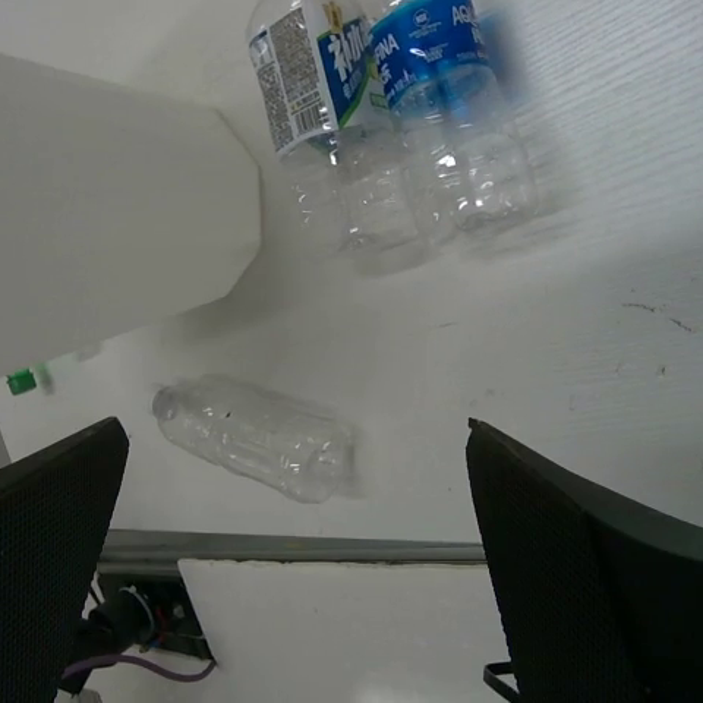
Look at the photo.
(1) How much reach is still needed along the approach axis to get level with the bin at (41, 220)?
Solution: About 16.0cm.
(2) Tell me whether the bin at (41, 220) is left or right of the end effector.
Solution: Left.
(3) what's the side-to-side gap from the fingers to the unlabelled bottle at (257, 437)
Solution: 4.8cm to the left.
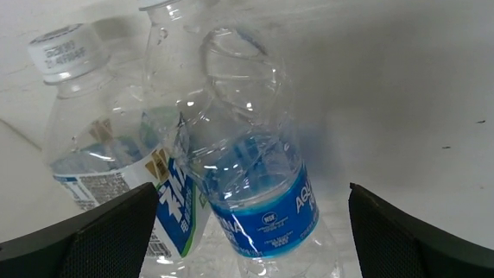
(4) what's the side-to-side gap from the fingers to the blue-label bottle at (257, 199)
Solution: 0.2cm to the right.
